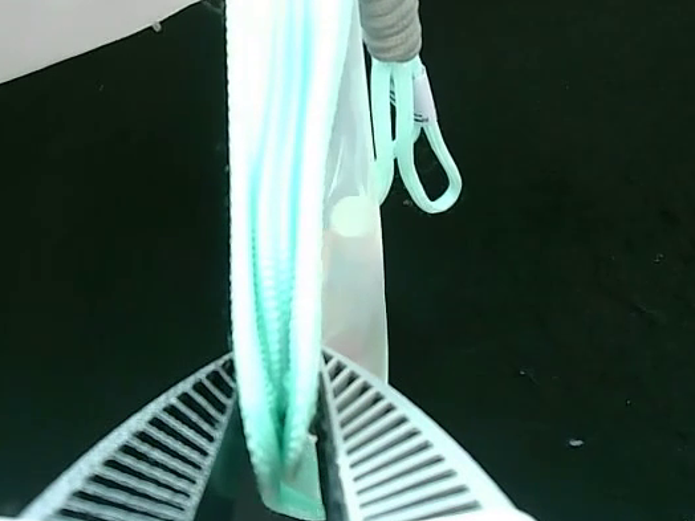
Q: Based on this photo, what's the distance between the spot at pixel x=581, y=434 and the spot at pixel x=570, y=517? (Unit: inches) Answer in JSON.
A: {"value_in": 1.5}
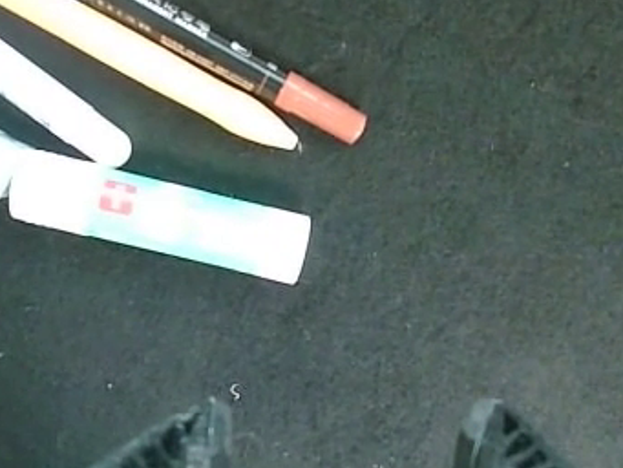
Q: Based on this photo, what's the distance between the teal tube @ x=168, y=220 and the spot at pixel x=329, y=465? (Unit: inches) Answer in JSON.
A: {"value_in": 3.8}
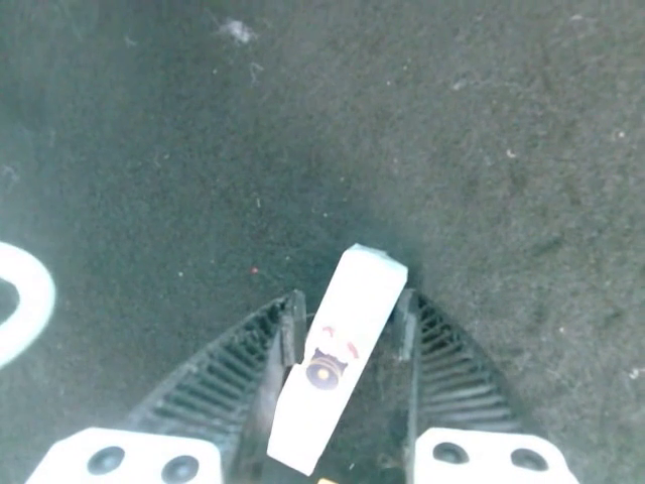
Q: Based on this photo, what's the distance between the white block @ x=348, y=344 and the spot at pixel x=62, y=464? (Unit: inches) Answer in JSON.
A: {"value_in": 2.7}
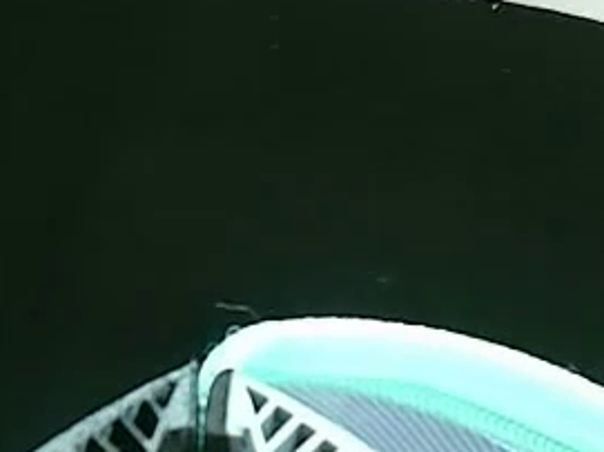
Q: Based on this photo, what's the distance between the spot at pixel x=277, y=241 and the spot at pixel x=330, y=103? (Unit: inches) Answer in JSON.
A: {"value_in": 2.4}
